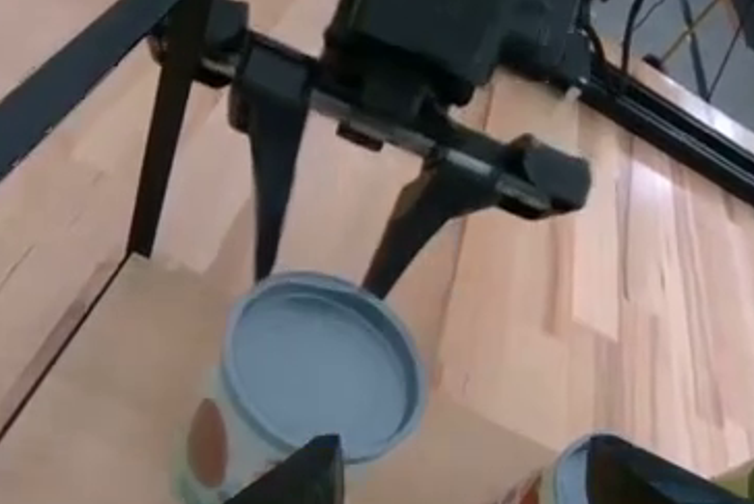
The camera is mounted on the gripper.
the can at x=317, y=374 forward offset from fingertips along the approach axis (millimetres) ... 105
gripper lateral delta to the can at x=317, y=374 (millimetres) ... left: 41
